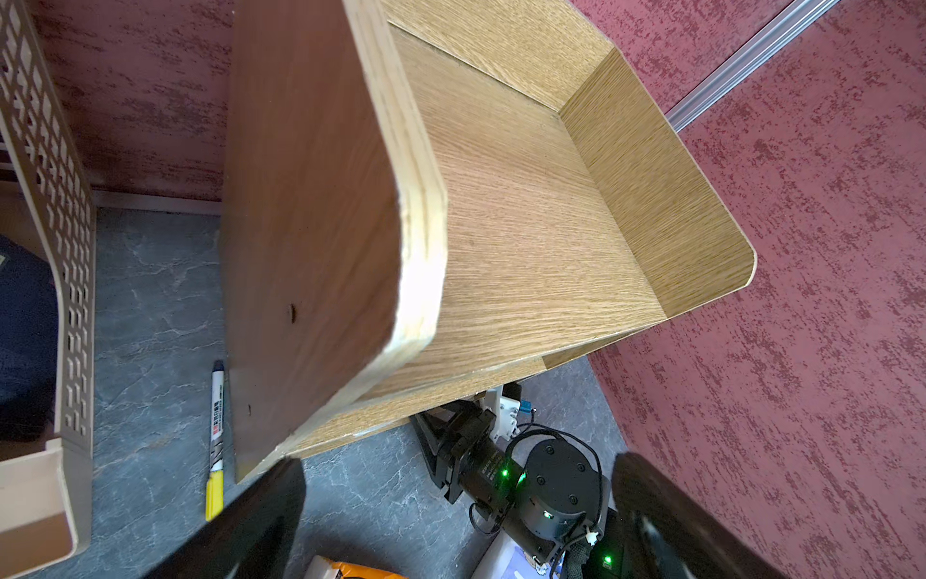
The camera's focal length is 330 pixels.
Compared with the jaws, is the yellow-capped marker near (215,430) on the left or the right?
left
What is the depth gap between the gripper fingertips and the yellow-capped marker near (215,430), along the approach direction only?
17.2 cm
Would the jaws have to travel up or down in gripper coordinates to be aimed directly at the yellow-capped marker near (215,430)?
down
